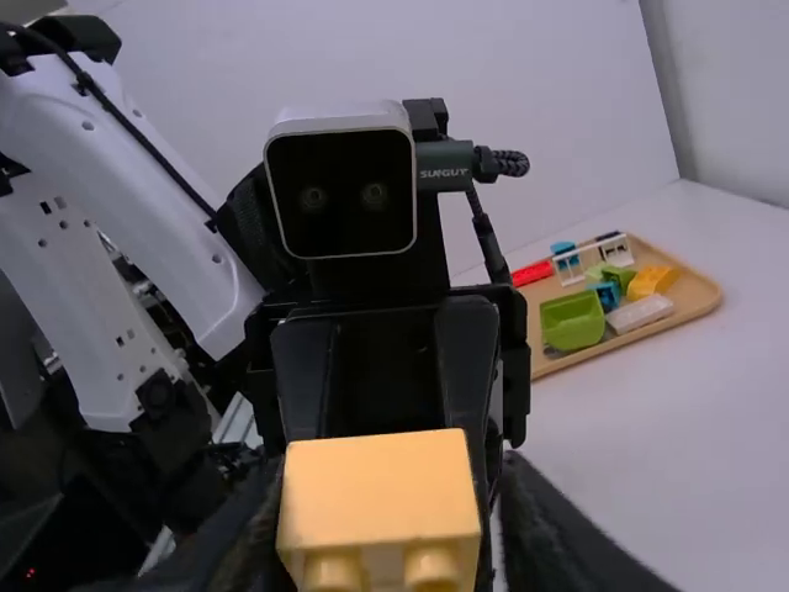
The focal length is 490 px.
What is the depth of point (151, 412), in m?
0.38
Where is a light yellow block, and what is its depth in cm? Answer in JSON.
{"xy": [379, 517], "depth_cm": 7.7}
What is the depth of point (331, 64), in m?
0.74
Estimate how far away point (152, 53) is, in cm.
73.6
